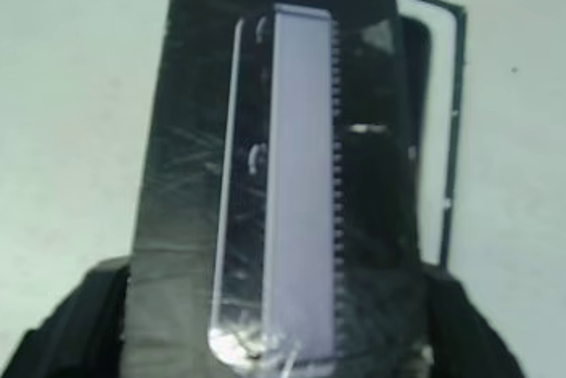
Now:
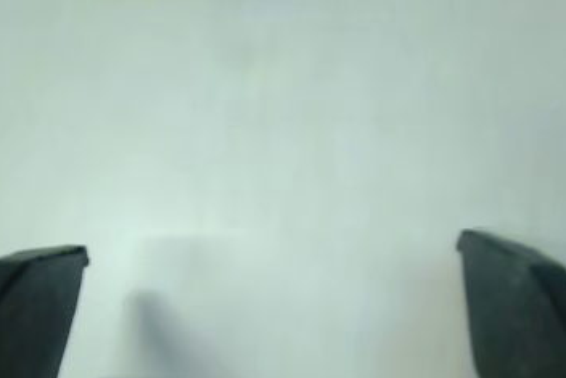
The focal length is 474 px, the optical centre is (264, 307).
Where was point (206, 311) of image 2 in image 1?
out of view
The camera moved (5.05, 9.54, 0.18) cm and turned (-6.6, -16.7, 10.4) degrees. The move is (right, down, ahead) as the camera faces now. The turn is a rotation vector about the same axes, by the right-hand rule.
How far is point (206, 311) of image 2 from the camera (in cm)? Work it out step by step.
Match in image 1: out of view, so can't triangulate
Depth ≈ 12.5 cm
